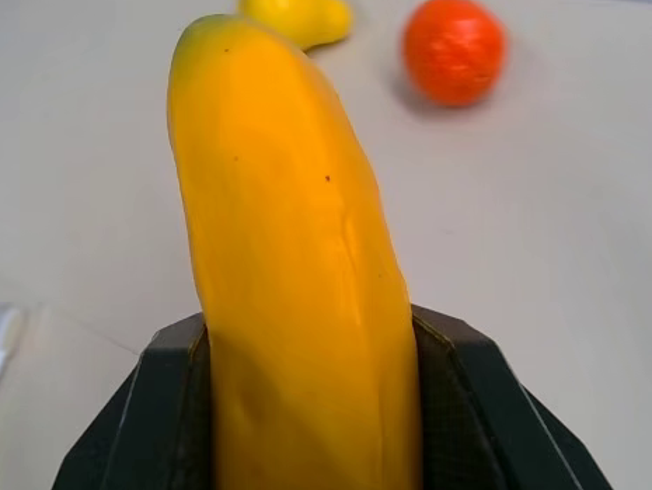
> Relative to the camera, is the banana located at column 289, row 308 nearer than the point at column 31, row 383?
yep
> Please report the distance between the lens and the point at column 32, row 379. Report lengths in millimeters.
It's about 278 mm away.
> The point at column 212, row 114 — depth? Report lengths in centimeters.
8.1 cm from the camera.
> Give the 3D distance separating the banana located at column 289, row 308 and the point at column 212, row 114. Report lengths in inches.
I'd say 1.2 in.
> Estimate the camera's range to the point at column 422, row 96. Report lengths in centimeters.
Roughly 36.1 cm.
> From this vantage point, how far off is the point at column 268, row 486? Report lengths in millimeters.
The depth is 67 mm.
